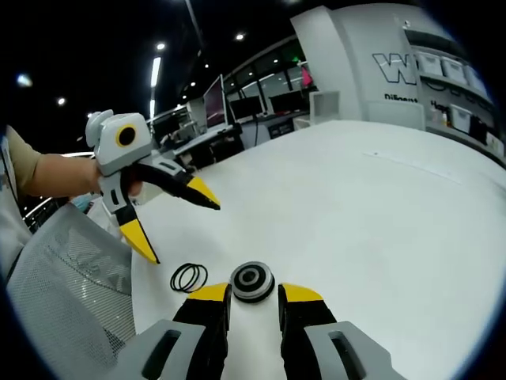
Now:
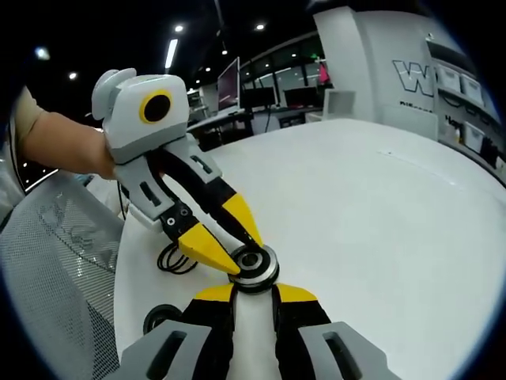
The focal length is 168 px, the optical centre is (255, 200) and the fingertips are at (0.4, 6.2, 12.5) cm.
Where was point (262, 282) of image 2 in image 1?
[259, 294]
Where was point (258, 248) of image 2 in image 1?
[256, 266]
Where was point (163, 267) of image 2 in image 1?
[176, 288]
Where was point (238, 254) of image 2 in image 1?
[238, 272]
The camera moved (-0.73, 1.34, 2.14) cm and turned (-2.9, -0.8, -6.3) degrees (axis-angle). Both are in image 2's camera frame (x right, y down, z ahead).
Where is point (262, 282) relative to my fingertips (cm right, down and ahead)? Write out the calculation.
In image 1: (259, 294)
Lens distortion: large, but it has little effect on this depth
Corrected for the turn = (259, 294) rotated by (2.9, 0.8, 6.3) degrees = (252, 283)
Disparity in x = 252 - 262 = -10 px
Pixels from centre = 252 - 255 = -3 px
Depth = (focal length * move right - pixels from centre * move ahead) / disparity = (168 * (-0.73) - (-3) * 2.14) / (-10) = (-122.64 - (-6.42)) / (-10) = -116.22 / (-10) = 11.6 cm
Right of the camera ~ 0.5 cm
Down from the camera ~ 6.1 cm
From the fingertips = (right, down, depth) - fingertips = (0.5, 6.1, 11.6) - (0.4, 6.2, 12.5) = (0.1, -0.1, -0.9) cm
Between the fingers? yes
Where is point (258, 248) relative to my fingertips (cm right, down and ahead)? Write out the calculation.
In image 1: (256, 266)
Lens distortion: small
Corrected for the turn = (256, 266) rotated by (2.9, 0.8, 6.3) degrees = (252, 256)
Disparity in y = 256 - 248 = 8 px, too small to triangulate
Depth ~ 13.4 cm
Right of the camera ~ 0.3 cm
Down from the camera ~ 4.0 cm
From the fingertips = (right, down, depth) - fingertips = (0.3, 4.0, 13.4) - (0.4, 6.2, 12.5) = (-0.1, -2.2, 0.9) cm
Between the fingers? no
